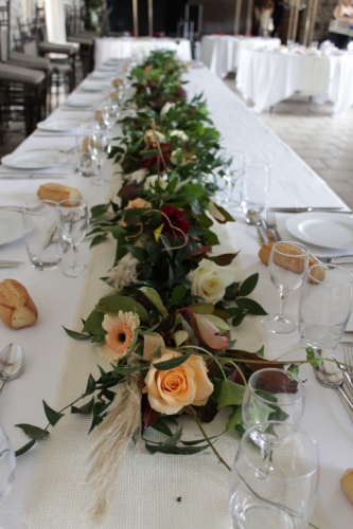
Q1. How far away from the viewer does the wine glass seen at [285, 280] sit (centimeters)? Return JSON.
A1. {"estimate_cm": 123.1}

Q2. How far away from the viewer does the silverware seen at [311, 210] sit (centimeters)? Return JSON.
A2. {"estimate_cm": 172.4}

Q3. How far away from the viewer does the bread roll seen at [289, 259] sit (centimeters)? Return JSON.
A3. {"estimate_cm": 121.0}

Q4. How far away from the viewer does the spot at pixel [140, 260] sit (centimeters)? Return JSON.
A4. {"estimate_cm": 123.5}

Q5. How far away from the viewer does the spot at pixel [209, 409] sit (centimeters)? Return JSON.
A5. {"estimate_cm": 104.5}

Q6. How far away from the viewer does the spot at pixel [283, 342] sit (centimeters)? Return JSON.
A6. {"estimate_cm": 123.6}

